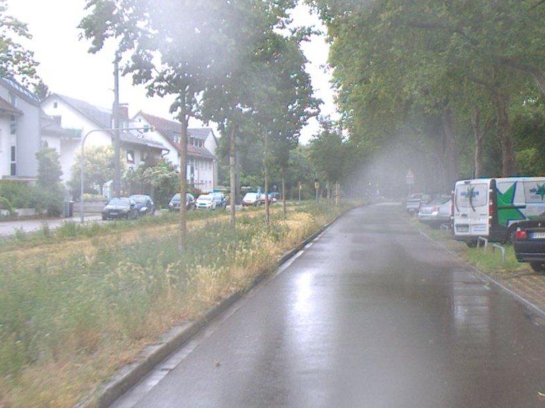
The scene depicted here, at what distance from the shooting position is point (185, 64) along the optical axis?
16964 mm

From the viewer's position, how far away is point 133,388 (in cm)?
860

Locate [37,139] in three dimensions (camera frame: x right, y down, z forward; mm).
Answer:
(-16465, -4403, 78546)

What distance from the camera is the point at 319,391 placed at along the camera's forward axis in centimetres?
834

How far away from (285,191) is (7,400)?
31.4 m

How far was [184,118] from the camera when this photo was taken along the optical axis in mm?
17542

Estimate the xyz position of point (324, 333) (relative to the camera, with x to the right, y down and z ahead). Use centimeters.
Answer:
(58, 136, 1195)

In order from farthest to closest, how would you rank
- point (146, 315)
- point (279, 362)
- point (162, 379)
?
point (146, 315) > point (279, 362) > point (162, 379)

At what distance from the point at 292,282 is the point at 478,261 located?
7027mm

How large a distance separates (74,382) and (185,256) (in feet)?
32.9

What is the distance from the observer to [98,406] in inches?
276

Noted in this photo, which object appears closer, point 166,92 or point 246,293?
point 246,293

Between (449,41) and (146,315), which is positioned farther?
(449,41)

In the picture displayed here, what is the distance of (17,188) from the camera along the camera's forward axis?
229 ft

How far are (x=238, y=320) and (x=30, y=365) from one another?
17.9 ft

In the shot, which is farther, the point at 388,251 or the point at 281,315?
the point at 388,251

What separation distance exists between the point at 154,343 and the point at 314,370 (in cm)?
177

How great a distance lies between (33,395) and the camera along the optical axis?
729 cm

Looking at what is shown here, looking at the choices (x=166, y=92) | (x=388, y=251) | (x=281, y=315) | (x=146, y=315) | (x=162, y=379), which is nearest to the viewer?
(x=162, y=379)

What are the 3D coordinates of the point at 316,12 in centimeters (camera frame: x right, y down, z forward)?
(133, -554, 3279)

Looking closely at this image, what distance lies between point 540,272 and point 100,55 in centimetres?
906

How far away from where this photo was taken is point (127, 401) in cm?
807

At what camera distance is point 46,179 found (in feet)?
231
